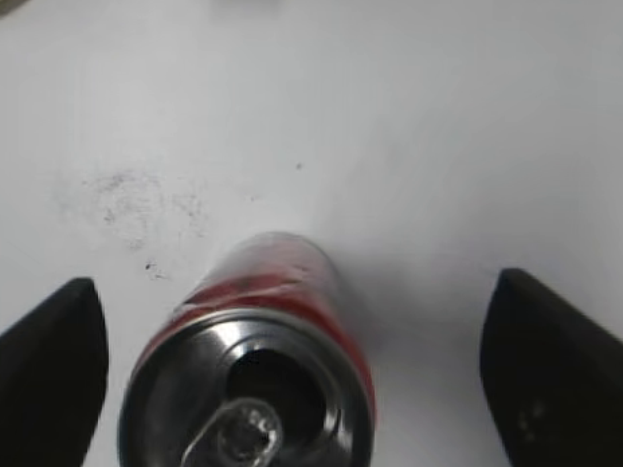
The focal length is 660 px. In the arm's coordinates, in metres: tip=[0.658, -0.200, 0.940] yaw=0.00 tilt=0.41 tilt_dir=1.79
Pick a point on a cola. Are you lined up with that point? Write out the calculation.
Cola: at (246, 401)
Where the gripper would land: (304, 310)
Offset right in the image ≈ -0.011 m
Offset up in the image ≈ -0.018 m
Image right, in the arm's axes = (cos(yaw), sin(yaw)) = (cos(0.00), sin(0.00)) = (1.000, 0.000)
Image up, in the arm's axes = (-sin(yaw), cos(yaw)) = (0.000, 1.000)
Move = offset right × image right + offset up × image up = -0.011 × (1.000, 0.000) + (-0.018) × (0.000, 1.000) = (-0.011, -0.018) m
Target = tip + move = (0.658, -0.200) + (-0.011, -0.018) = (0.647, -0.218) m
Length of the move = √((-0.011)² + (-0.018)²) = 0.021 m
Lined up (within 0.02 m)? 0.021 ≥ 0.02, so no
